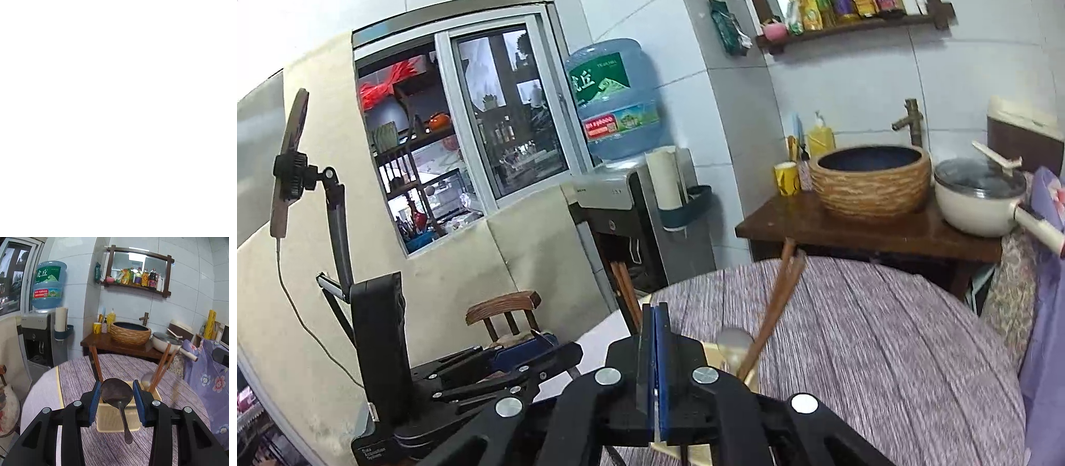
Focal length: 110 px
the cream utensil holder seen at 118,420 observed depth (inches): 8.6
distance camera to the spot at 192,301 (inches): 38.1
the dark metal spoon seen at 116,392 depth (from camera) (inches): 4.4
